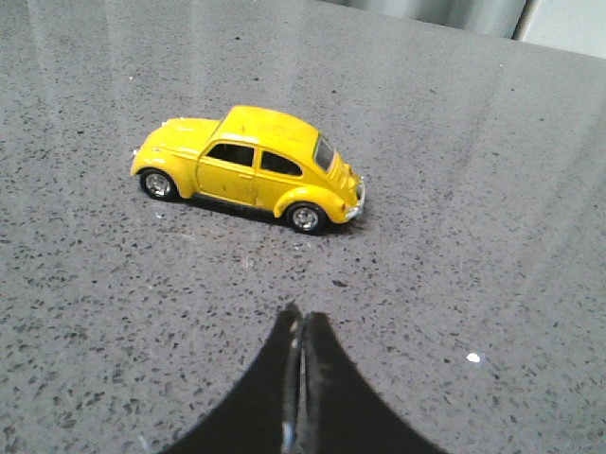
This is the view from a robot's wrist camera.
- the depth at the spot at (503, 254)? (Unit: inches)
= 8.9
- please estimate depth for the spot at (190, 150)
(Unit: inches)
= 8.2
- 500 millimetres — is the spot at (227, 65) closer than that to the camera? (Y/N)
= Y
